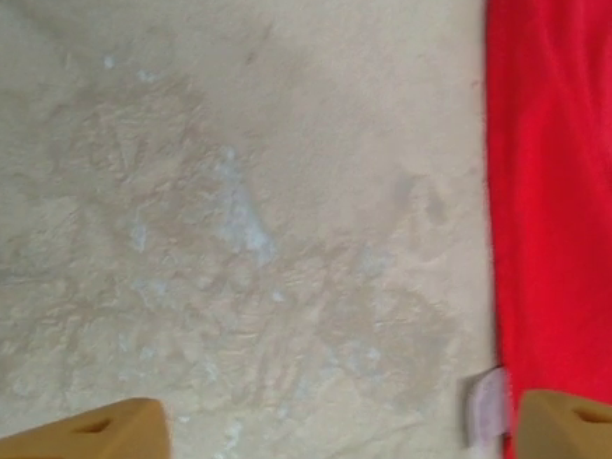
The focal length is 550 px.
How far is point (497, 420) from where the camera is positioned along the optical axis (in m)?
0.237

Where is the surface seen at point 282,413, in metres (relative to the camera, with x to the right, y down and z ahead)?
(-0.007, 0.056, 0.166)

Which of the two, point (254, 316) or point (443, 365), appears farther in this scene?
point (443, 365)

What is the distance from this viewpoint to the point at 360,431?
0.187m

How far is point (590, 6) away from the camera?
0.899ft

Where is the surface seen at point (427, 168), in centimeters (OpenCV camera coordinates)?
(4.6, -2.3, 20.3)

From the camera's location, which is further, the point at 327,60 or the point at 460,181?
the point at 460,181

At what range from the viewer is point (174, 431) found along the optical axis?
145 mm

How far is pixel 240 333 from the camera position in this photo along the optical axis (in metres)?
0.157

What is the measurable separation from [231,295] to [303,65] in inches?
2.86

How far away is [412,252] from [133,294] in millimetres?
103

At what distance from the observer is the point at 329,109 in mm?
173

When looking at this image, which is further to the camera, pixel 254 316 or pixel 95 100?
pixel 254 316

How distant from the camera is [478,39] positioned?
21.9 cm

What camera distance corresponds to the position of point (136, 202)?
0.137 metres

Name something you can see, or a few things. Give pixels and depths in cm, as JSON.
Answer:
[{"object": "small white label", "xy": [488, 405], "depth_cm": 23.1}]

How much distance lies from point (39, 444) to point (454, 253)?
0.553 ft

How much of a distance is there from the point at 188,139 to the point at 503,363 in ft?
0.561
